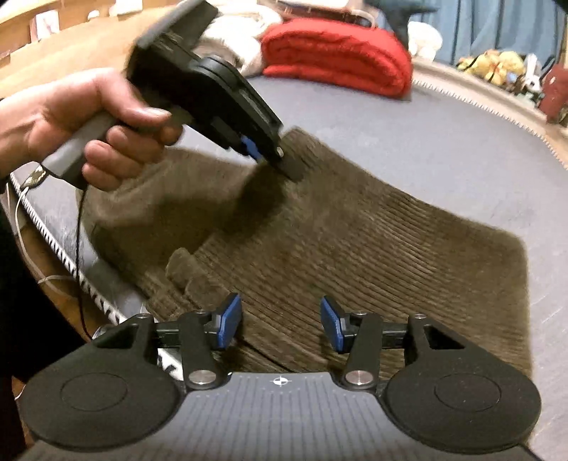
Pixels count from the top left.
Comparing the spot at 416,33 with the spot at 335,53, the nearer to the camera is the spot at 335,53.
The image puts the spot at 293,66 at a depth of 89.2 cm.
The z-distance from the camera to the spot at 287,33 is 77.1 cm.
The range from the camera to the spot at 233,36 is 86.9 cm.
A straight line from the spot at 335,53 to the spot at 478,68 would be 103.6 cm long.
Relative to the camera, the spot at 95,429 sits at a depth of 3.3 cm.
